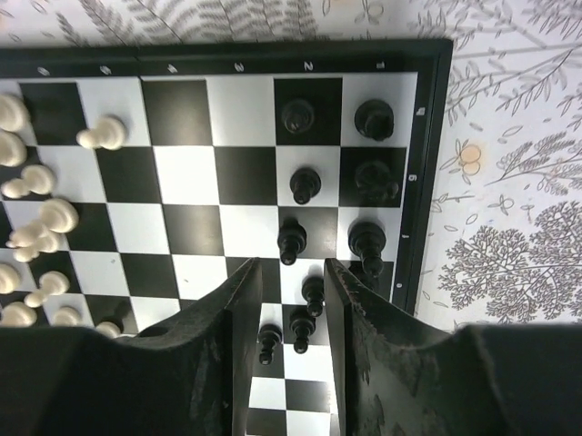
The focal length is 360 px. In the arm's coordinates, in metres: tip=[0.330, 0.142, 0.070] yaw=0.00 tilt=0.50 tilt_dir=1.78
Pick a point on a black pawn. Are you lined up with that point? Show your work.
Black pawn: pixel (312, 290)
Spot straight below the gripper: (300, 229)
Offset right in the picture ≈ 0.007 m
Offset up in the picture ≈ -0.035 m
Picture right, in the arm's axes = (cos(yaw), sin(yaw)) = (cos(0.00), sin(0.00)) = (1.000, 0.000)
Picture up, in the arm's axes = (-sin(yaw), cos(yaw)) = (0.000, 1.000)
Move = offset right * picture right + offset up * picture up = 0.007 * (1.000, 0.000) + (-0.035) * (0.000, 1.000) = (0.007, -0.035) m
Goal = tip + move = (0.330, 0.142) + (0.007, -0.035) = (0.337, 0.107) m
Distance to move = sqrt(0.007^2 + (-0.035)^2) = 0.036 m
Lined up (within 0.02 m)? 0.036 >= 0.02, so no
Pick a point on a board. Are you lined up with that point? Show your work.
Board: pixel (193, 200)
Spot straight below the gripper: (300, 229)
Offset right in the picture ≈ -0.058 m
Offset up in the picture ≈ 0.014 m
Picture right, in the arm's axes = (cos(yaw), sin(yaw)) = (cos(0.00), sin(0.00)) = (1.000, 0.000)
Picture up, in the arm's axes = (-sin(yaw), cos(yaw)) = (0.000, 1.000)
Move = offset right * picture right + offset up * picture up = -0.058 * (1.000, 0.000) + 0.014 * (0.000, 1.000) = (-0.058, 0.014) m
Goal = tip + move = (0.330, 0.142) + (-0.058, 0.014) = (0.272, 0.156) m
Distance to move = sqrt((-0.058)^2 + 0.014^2) = 0.060 m
Lined up (within 0.02 m)? 0.060 >= 0.02, so no
